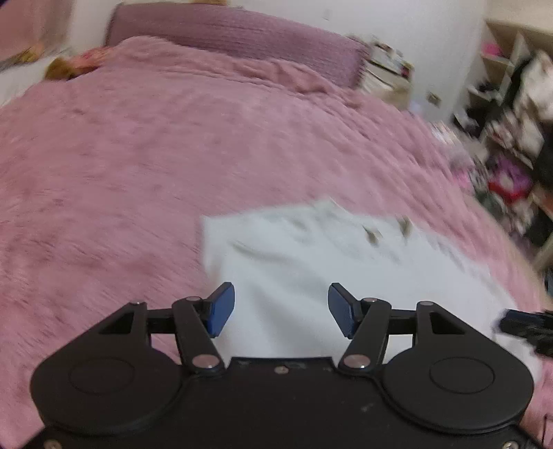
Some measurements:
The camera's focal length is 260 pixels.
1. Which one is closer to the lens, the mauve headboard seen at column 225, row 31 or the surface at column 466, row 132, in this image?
mauve headboard seen at column 225, row 31
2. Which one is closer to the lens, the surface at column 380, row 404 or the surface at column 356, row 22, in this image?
surface at column 380, row 404
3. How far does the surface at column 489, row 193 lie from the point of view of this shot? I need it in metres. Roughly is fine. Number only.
1.6
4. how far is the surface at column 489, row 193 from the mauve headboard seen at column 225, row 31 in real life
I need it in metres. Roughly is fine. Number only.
2.3
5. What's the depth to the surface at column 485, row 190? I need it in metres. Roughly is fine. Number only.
1.7
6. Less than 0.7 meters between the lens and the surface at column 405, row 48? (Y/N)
N.
